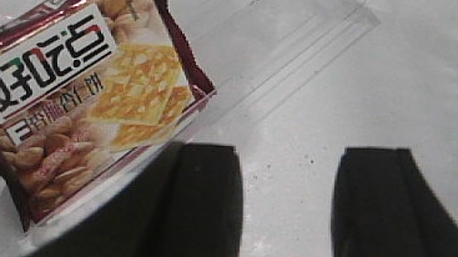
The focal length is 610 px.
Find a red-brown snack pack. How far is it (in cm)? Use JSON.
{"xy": [92, 79], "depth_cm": 36.9}
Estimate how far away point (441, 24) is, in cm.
52.0
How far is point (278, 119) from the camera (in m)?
0.454
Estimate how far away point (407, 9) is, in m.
0.533
